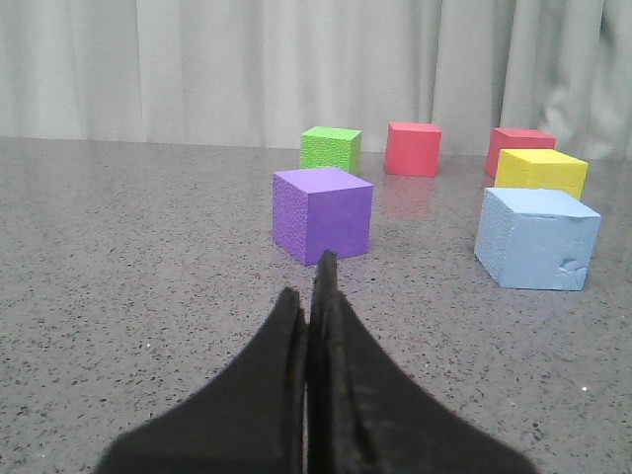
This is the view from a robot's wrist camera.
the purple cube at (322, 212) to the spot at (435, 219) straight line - 17 centimetres.
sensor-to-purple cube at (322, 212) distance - 36 centimetres.
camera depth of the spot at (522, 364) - 27 centimetres.
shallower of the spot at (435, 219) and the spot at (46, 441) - The spot at (46, 441).
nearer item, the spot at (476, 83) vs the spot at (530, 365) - The spot at (530, 365).
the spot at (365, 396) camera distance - 7 centimetres.
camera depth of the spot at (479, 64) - 72 centimetres.
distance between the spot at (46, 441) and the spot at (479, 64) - 70 centimetres.
